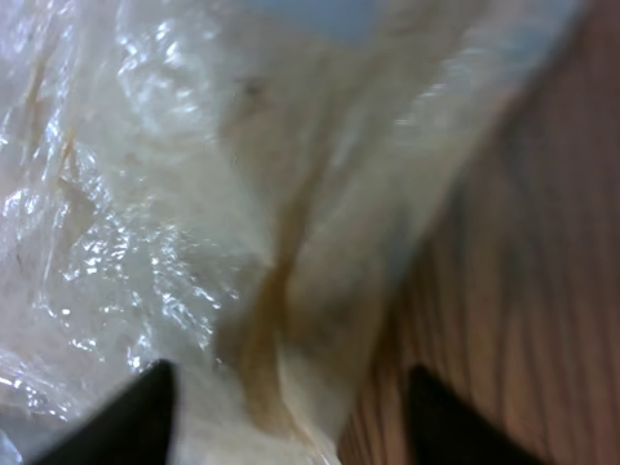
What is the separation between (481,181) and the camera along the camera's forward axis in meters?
0.119

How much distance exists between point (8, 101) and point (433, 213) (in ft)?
0.421

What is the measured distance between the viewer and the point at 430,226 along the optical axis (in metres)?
0.124

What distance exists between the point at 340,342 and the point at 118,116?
3.80 inches

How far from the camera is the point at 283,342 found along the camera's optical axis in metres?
0.133

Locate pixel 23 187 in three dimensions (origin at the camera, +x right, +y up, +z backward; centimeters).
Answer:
(-8.8, 1.4, -12.6)

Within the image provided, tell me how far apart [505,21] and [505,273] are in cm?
7.0

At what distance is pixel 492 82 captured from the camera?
110 millimetres

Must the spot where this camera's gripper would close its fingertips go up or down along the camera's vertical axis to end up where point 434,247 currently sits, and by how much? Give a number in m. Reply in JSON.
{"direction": "up", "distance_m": 0.030}

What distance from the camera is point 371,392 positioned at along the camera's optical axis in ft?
0.477

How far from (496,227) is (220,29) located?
0.095m

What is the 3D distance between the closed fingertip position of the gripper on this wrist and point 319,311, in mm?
39

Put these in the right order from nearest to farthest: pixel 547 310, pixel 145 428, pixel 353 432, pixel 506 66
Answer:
1. pixel 145 428
2. pixel 506 66
3. pixel 547 310
4. pixel 353 432

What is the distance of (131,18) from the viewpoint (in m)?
0.111

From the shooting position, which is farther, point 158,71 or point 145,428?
point 158,71

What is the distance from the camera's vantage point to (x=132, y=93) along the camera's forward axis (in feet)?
0.383

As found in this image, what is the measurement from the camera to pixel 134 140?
119 mm

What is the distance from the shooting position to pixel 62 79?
4.62 inches

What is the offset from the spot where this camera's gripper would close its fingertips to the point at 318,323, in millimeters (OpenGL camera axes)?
(5, 6, -38)

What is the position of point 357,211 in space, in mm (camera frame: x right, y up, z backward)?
(14, 6, -122)

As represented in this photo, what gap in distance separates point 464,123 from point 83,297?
0.128 m

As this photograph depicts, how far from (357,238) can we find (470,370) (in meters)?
0.061

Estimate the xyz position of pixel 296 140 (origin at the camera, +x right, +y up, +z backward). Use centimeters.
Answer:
(-0.4, 2.6, -11.7)

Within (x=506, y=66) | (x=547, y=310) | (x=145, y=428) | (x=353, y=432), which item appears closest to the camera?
(x=145, y=428)

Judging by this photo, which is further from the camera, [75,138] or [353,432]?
[353,432]

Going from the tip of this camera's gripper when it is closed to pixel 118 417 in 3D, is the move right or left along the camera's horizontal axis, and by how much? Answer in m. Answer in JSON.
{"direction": "left", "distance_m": 0.029}

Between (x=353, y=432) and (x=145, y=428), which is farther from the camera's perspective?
(x=353, y=432)
